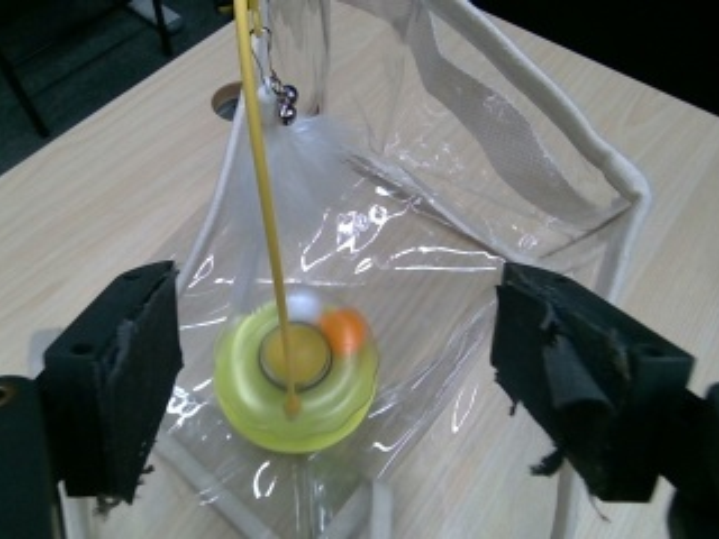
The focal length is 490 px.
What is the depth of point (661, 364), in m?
0.065
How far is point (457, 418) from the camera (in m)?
0.288
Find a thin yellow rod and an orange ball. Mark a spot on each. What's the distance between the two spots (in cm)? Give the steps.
Thin yellow rod: pixel (293, 400), depth ≈ 24.1 cm
Orange ball: pixel (342, 322), depth ≈ 25.6 cm
Offset in the image plane ≈ 4.5 cm
Depth offset = 25.6 - 24.1 = 1.5 cm
Distance = sqrt(offset in the image plane^2 + depth offset^2) = sqrt(4.5^2 + 1.5^2) = 4.7 cm
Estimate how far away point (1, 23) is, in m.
1.483
